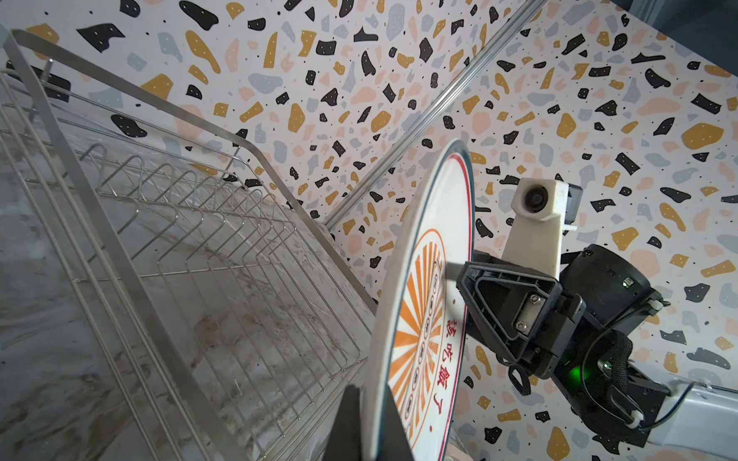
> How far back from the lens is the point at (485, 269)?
0.188 m from the camera.
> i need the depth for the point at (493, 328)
Looks like 0.198 m.
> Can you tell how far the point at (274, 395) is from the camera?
It's roughly 0.317 m from the lens.
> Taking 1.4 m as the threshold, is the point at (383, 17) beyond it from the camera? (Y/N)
N
